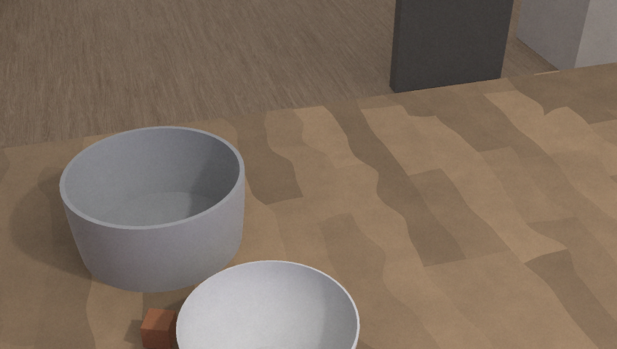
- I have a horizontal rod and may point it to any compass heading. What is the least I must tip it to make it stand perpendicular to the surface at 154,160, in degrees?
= 4
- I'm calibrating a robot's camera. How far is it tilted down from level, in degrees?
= 35
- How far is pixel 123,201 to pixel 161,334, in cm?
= 22.9
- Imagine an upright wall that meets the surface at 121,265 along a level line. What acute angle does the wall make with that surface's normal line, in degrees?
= 85
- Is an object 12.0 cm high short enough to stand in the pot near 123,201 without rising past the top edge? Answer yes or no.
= no
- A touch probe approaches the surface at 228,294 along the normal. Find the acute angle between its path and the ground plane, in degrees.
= 26
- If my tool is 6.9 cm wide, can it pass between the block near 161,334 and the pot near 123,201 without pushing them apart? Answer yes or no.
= no
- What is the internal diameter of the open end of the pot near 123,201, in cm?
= 17.1
